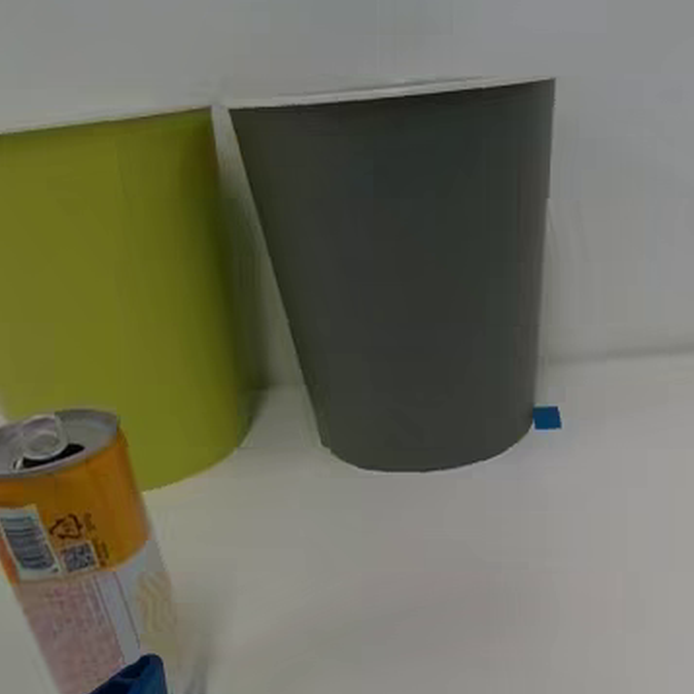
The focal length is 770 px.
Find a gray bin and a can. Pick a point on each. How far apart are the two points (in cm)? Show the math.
Gray bin: pixel (411, 273), depth ≈ 42.9 cm
Can: pixel (67, 514), depth ≈ 25.7 cm
Difference across the image ≈ 16.3 cm
Depth difference = 42.9 - 25.7 = 17.2 cm
Straight-line distance = √(difference across the image² + depth difference²) = √(16.3² + 17.2²) = 23.7 cm
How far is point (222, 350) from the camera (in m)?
0.525
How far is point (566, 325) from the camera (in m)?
0.644
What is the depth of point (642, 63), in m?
0.548
